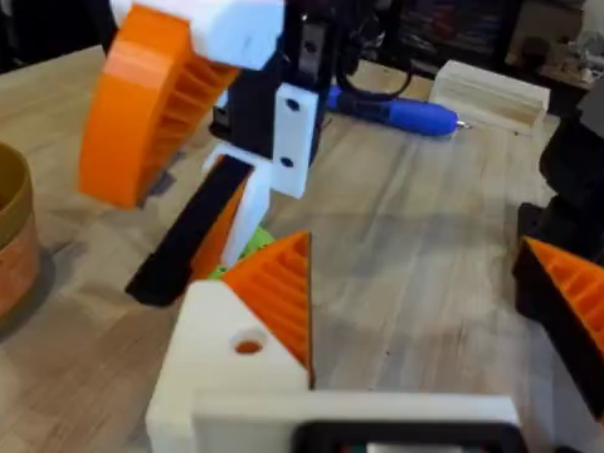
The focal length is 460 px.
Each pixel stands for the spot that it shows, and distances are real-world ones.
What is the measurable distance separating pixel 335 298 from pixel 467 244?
0.183m

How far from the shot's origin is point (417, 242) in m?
0.482

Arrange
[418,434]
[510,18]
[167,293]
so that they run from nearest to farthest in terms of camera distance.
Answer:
[418,434] < [167,293] < [510,18]

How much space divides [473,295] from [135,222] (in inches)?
12.84

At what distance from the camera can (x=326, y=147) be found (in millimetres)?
616

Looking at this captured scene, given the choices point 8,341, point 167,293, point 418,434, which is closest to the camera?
point 418,434

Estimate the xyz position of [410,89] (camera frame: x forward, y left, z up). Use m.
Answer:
(0.853, -0.203, 0.254)

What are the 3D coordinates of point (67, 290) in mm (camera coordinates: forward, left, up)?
(356, 182, -49)

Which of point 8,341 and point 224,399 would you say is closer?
point 224,399

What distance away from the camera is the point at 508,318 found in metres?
0.413

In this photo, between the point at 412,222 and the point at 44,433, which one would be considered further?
the point at 412,222

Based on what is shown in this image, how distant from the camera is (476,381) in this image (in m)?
0.352

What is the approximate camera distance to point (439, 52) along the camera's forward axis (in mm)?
1665

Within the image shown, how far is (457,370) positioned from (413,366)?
3.6cm

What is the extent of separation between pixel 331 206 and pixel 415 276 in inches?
4.89

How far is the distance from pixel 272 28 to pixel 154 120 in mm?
76

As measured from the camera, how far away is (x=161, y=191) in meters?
0.477

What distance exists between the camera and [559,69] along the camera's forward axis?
1.601 m

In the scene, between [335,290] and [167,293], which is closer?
[167,293]

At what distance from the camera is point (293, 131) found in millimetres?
229

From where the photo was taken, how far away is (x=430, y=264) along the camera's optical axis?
45.6cm

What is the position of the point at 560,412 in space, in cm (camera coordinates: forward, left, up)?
(34.3, -19.5, -14.0)

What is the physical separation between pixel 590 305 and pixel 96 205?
1.382 feet
